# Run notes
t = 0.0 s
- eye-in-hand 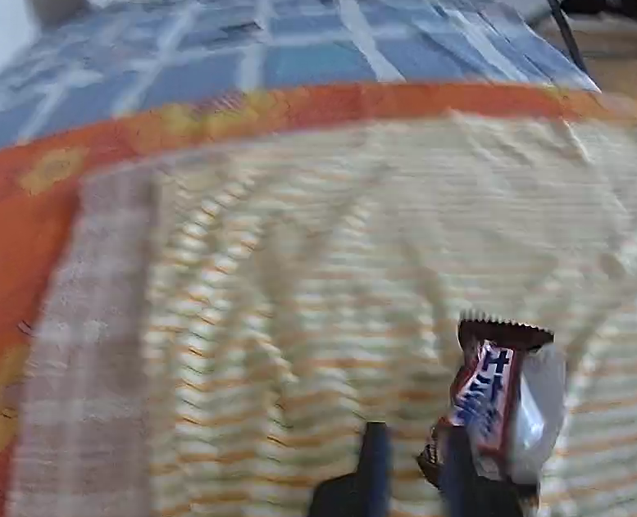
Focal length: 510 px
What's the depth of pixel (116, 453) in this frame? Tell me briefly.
The estimated depth of pixel (116, 453) from the camera is 19.7cm.

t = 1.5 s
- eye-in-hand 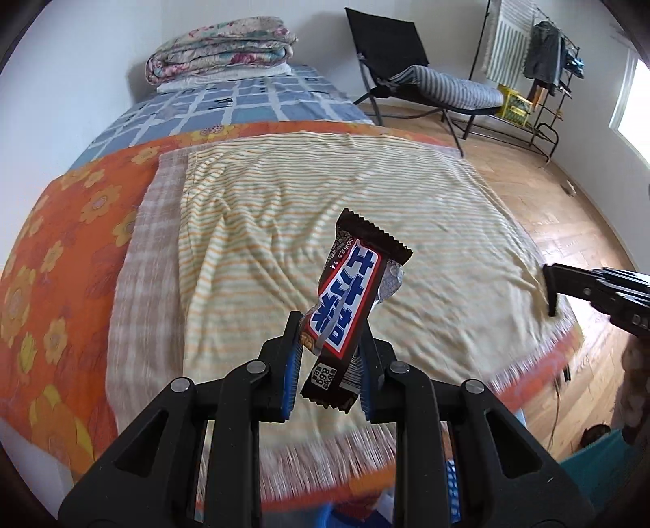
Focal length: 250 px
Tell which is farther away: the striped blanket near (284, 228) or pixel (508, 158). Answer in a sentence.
In this photo, of the striped blanket near (284, 228) and pixel (508, 158), the more distant one is pixel (508, 158).

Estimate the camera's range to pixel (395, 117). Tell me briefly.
The photo places pixel (395, 117) at a depth of 149.5cm.

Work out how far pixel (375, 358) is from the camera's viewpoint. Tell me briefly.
The distance from the camera to pixel (375, 358) is 8.3cm.

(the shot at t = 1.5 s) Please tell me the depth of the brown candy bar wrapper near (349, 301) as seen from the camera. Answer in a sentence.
The photo places the brown candy bar wrapper near (349, 301) at a depth of 10.3cm.

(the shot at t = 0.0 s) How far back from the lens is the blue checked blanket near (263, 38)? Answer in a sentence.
The photo places the blue checked blanket near (263, 38) at a depth of 65.8cm.

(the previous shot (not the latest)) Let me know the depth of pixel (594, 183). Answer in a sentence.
From where the picture was taken, pixel (594, 183) is about 30.4cm away.

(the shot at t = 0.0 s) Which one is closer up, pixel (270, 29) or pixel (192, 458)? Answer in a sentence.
Checking pixel (270, 29) against pixel (192, 458), the one with less depth is pixel (192, 458).

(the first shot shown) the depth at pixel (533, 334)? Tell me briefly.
The camera is separated from pixel (533, 334) by 15.5cm.

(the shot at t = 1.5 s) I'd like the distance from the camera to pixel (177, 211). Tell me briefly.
Measured from the camera, pixel (177, 211) is 28.8cm away.

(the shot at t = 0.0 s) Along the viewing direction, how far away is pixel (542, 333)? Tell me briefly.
The distance from the camera to pixel (542, 333) is 15.5cm.

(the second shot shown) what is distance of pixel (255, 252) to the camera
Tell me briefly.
The estimated depth of pixel (255, 252) from the camera is 25.6cm.

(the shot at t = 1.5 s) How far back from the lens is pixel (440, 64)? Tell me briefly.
Along the camera's viewing axis, pixel (440, 64) is 133.9cm out.

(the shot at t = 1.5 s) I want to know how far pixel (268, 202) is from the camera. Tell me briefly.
The depth of pixel (268, 202) is 30.7cm.

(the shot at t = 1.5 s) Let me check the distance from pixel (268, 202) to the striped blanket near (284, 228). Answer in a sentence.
The distance from pixel (268, 202) to the striped blanket near (284, 228) is 5.0cm.

